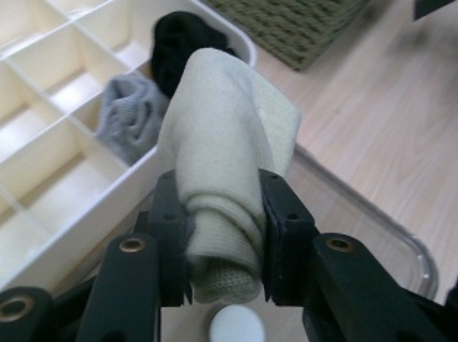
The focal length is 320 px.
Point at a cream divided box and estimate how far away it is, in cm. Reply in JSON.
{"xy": [45, 205], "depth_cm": 21.9}
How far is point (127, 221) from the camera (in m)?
0.223
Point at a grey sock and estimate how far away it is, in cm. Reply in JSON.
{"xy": [133, 109], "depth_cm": 17.8}
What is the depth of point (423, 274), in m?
0.238
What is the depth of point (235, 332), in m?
0.197
